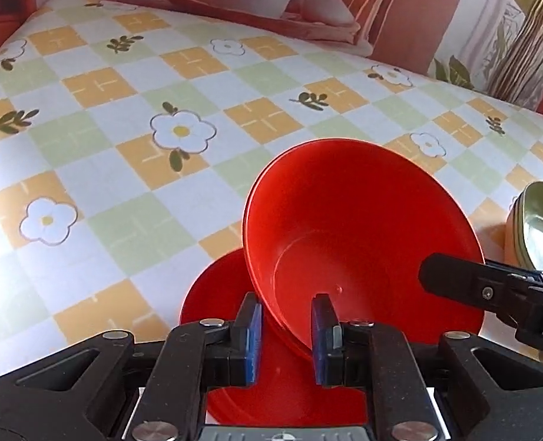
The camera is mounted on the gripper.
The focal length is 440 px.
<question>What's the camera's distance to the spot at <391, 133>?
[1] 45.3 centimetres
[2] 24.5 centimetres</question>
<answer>[1]</answer>
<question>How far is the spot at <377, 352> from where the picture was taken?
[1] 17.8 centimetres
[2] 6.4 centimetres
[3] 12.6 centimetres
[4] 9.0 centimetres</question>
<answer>[4]</answer>
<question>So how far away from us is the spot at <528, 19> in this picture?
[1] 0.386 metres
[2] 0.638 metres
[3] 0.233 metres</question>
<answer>[2]</answer>
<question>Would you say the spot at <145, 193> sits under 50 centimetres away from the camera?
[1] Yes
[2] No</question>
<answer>[1]</answer>
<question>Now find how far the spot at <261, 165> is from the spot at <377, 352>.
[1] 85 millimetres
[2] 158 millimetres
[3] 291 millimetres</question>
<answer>[3]</answer>
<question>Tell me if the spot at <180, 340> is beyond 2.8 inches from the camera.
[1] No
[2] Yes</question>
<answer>[2]</answer>
